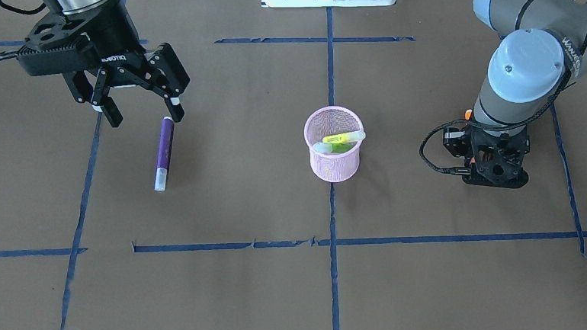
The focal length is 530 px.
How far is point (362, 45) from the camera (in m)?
0.999
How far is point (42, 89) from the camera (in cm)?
92.7
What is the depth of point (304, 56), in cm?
97.6
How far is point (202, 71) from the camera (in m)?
0.959
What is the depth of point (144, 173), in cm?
87.1
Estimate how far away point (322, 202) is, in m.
0.860
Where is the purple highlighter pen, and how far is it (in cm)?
(165, 143), 88.1 cm
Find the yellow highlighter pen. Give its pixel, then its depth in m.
(338, 138), 0.842 m
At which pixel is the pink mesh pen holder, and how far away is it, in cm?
(324, 122), 85.7 cm
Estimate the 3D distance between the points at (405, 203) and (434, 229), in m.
0.064
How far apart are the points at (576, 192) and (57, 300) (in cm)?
83.4
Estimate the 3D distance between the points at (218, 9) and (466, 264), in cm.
66.6
